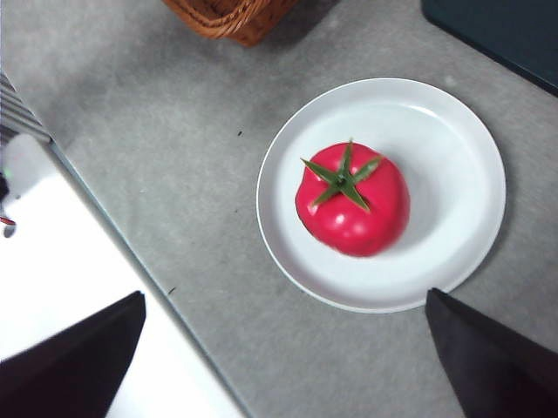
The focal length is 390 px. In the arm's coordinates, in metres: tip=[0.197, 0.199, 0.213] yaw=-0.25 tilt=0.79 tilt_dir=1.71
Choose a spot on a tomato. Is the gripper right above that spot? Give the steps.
Tomato: at (351, 200)
Going straight down, the gripper lands at: (376, 330)
Gap right in the image: about 0.000 m
Gap up in the image: about 0.077 m
Image right, in the arm's axes = (cos(yaw), sin(yaw)) = (cos(-0.25), sin(-0.25)) = (0.969, -0.247)
Image up, in the arm's axes = (-sin(yaw), cos(yaw)) = (0.247, 0.969)
Move = gap right * image right + gap up * image up = 0.000 * (0.969, -0.247) + 0.077 * (0.247, 0.969) = (0.019, 0.075) m
Target = tip + move = (0.197, 0.199) + (0.019, 0.075) = (0.216, 0.274) m
Distance to move = sqrt(0.019^2 + 0.075^2) = 0.077 m
Lined up (within 0.02 m)? 0.077 >= 0.02, so no
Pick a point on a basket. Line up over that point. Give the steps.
Basket: at (245, 21)
Going straight down, the gripper lands at: (376, 330)
Gap right in the image: about -0.083 m
Gap up in the image: about 0.248 m
Image right, in the arm's axes = (cos(yaw), sin(yaw)) = (cos(-0.25), sin(-0.25)) = (0.969, -0.247)
Image up, in the arm's axes = (-sin(yaw), cos(yaw)) = (0.247, 0.969)
Move = gap right * image right + gap up * image up = -0.083 * (0.969, -0.247) + 0.248 * (0.247, 0.969) = (-0.019, 0.261) m
Target = tip + move = (0.197, 0.199) + (-0.019, 0.261) = (0.178, 0.460) m
Distance to move = sqrt((-0.019)^2 + 0.261^2) = 0.262 m
Lined up before moving (within 0.02 m)? 0.262 >= 0.02, so no
